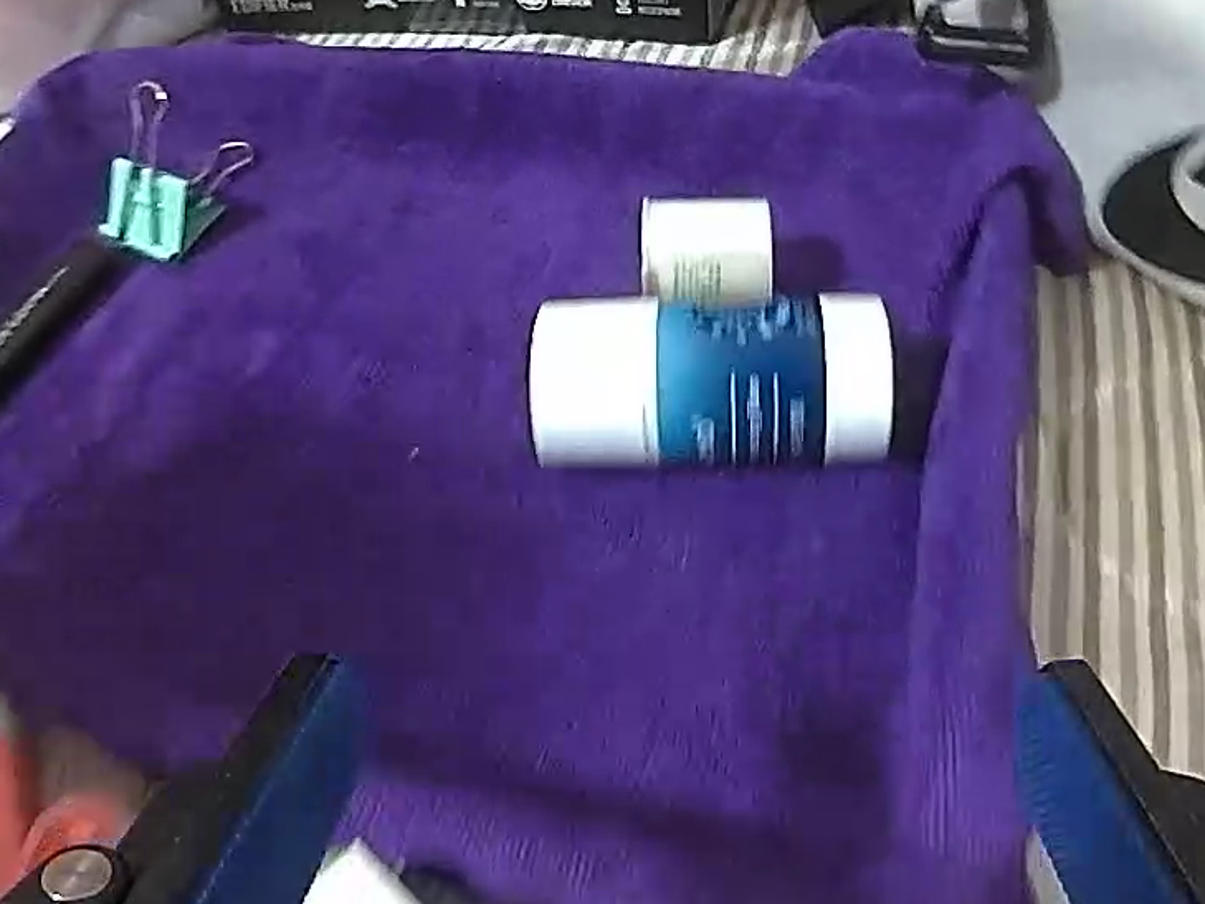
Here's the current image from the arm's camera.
Q1. Please tell me the depth of the purple towel at (x=691, y=713) as seen from the camera. I need it in m. Just the number.
A1. 0.195

Q2. Find the true width of the blue label. I need it in m. Just the number.
A2. 0.034

Q3. Camera-to-blue label range in m? Just the number.
A3. 0.207

